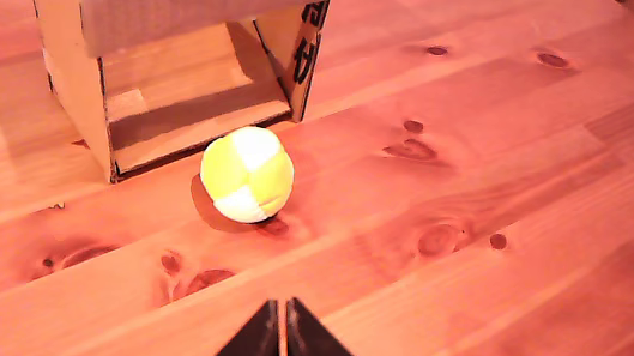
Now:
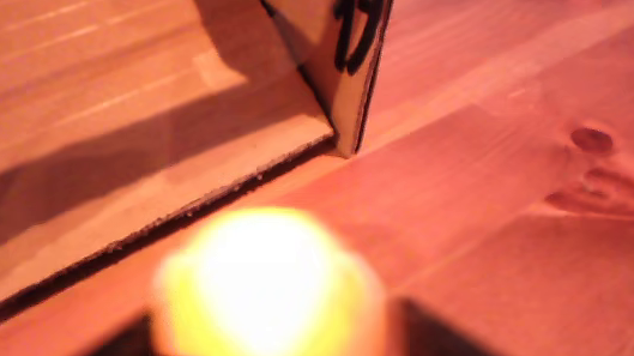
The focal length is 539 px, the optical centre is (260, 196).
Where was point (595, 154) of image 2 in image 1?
[412, 132]
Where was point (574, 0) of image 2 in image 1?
[431, 55]
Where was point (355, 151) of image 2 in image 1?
[300, 120]
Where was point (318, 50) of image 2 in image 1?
[286, 72]
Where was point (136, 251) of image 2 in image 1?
[199, 151]
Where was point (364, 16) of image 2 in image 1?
[305, 60]
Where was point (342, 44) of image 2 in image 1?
[296, 71]
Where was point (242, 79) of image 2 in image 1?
[251, 81]
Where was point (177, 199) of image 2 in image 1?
[219, 130]
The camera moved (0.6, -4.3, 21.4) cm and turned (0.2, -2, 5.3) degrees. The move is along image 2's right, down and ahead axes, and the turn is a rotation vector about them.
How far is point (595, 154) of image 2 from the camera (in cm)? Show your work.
Same point in image 1: (412, 132)
Lens distortion: small
With the camera's turn undone = (412, 132) rotated by (-0.2, 2, -5.3) degrees = (426, 118)
Disparity in x = 426 - 595 = -169 px
Pixels from centre = 426 - 260 = 166 px
Depth = (focal length * move right - pixels from centre * move ahead) / disparity = (539 * 0.6 - 166 * 21.4) / (-169) = (323.4 - 3552.4) / (-169) = -3229 / (-169) = 19.1 cm
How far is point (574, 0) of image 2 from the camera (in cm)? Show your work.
Same point in image 1: (431, 55)
Lens distortion: small
With the camera's turn undone = (431, 55) rotated by (-0.2, 2, -5.3) degrees = (438, 39)
Disparity in x = 438 - 574 = -136 px
Pixels from centre = 438 - 260 = 178 px
Depth = (focal length * move right - pixels from centre * move ahead) / disparity = (539 * 0.6 - 178 * 21.4) / (-136) = (323.4 - 3809.2) / (-136) = -3485.8 / (-136) = 25.6 cm
